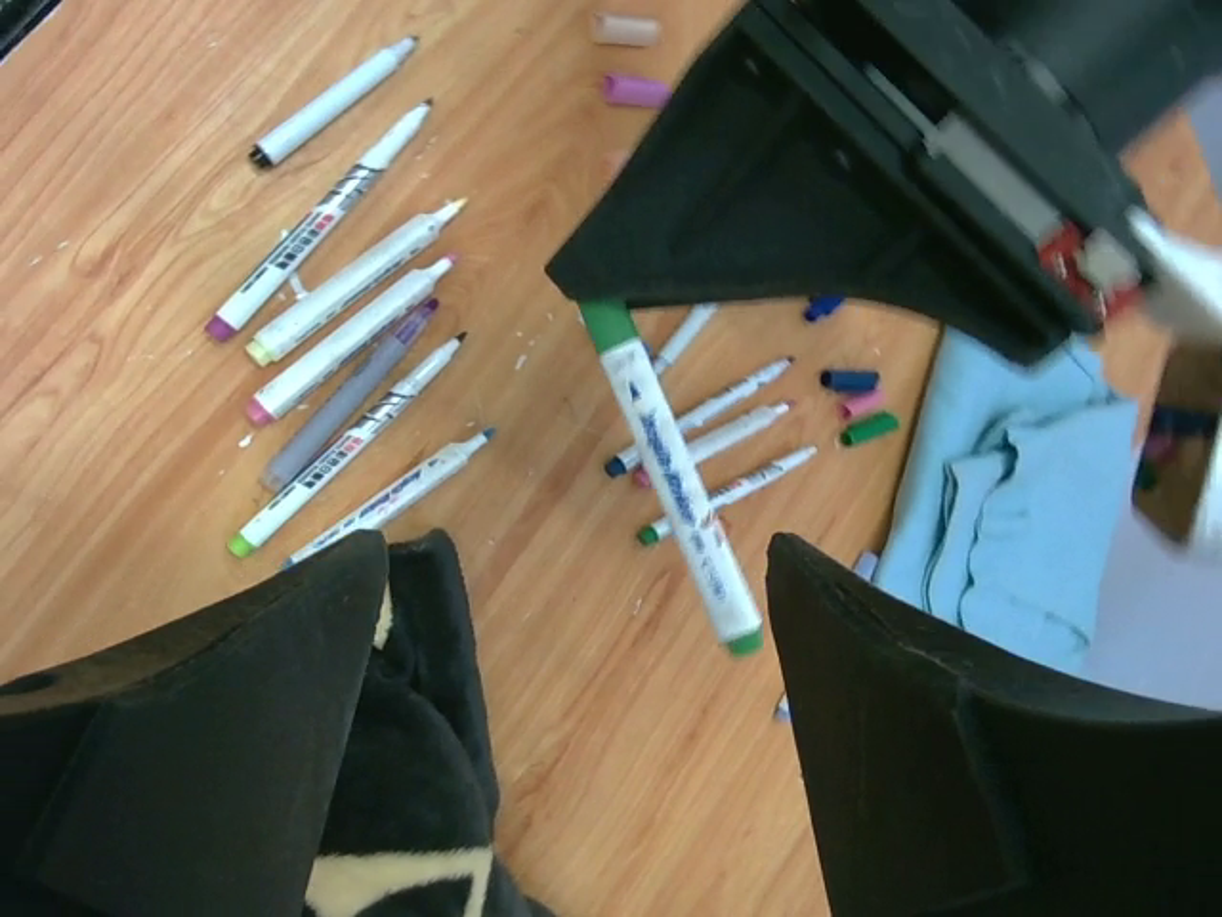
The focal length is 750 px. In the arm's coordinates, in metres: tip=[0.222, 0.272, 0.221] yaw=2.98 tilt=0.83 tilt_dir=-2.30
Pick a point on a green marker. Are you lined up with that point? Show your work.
Green marker: pixel (625, 362)
Spot straight below the gripper: (352, 422)
Offset right in the image ≈ 0.042 m
Offset up in the image ≈ 0.033 m
Image right, in the arm's axes = (cos(yaw), sin(yaw)) = (cos(2.98), sin(2.98)) = (-0.987, 0.161)
Image up, in the arm's axes = (-sin(yaw), cos(yaw)) = (-0.161, -0.987)
Move = offset right · image right + offset up · image up = 0.042 · (-0.987, 0.161) + 0.033 · (-0.161, -0.987) = (-0.047, -0.026) m
Goal = tip + move = (0.222, 0.272) + (-0.047, -0.026) = (0.175, 0.246) m
Length of the move = √((-0.047)² + (-0.026)²) = 0.054 m
Lined up (within 0.02 m)? 0.054 ≥ 0.02, so no
